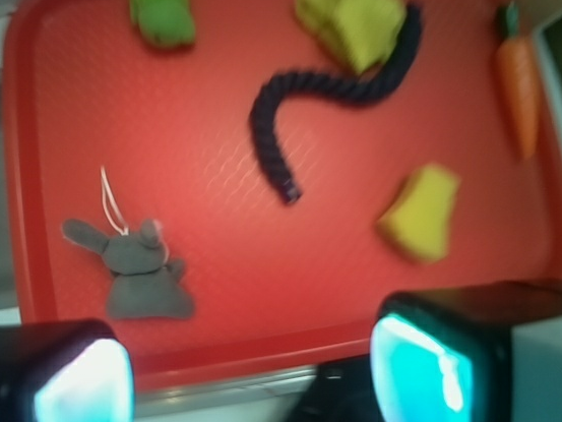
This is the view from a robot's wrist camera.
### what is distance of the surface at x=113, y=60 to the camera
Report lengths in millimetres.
236

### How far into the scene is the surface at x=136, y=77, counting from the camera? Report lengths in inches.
9.3

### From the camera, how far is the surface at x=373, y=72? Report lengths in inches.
10.2

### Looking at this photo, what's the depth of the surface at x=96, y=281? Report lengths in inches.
8.6

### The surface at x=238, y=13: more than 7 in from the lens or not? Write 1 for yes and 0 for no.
1

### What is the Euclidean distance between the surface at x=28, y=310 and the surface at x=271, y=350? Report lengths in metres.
0.162

